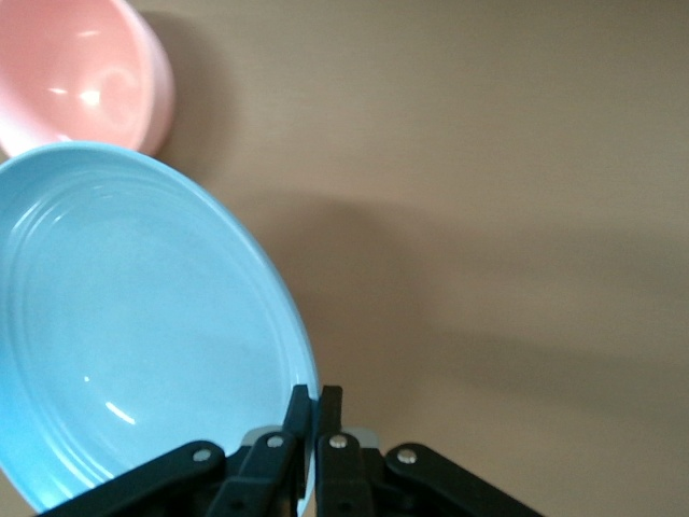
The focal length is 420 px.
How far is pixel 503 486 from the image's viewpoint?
309mm

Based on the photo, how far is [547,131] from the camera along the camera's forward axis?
0.846 ft

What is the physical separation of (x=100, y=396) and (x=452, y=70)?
0.860 feet

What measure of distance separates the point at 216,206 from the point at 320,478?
0.286 feet

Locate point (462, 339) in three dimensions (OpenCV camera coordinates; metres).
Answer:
(0.081, 0.056, 0.293)

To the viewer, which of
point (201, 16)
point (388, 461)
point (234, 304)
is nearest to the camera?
point (388, 461)

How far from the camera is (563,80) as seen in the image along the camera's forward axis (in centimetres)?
25.0

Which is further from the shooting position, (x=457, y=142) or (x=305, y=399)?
(x=457, y=142)

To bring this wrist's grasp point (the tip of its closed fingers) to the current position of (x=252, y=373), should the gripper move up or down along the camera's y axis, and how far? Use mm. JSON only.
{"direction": "up", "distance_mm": 19}

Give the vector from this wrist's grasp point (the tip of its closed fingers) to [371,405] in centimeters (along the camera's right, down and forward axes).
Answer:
(3.0, 5.2, 15.6)

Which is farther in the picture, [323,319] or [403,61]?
[323,319]

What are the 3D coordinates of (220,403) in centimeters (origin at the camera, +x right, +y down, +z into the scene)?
(-4.9, 5.5, 15.9)

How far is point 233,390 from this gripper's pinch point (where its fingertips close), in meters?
0.04

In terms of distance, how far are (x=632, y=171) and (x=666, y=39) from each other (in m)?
0.07

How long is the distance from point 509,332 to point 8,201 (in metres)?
0.28

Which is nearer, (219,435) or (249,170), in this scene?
(219,435)

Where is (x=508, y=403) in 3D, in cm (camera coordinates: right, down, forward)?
(11.5, 10.2, 29.5)

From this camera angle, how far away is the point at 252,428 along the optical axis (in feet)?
0.53

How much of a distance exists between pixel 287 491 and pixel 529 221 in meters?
0.23

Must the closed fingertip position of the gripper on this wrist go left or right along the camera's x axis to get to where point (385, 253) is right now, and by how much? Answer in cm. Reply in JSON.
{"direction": "right", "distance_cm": 3.8}

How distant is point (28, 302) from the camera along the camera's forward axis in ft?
0.55

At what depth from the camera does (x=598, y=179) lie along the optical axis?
256 millimetres

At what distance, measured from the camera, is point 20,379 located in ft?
0.57

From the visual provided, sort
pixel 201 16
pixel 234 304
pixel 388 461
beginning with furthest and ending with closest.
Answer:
pixel 201 16, pixel 234 304, pixel 388 461

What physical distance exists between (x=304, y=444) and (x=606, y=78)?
0.26 m

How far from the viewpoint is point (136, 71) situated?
30.0 centimetres

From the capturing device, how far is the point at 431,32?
262 mm
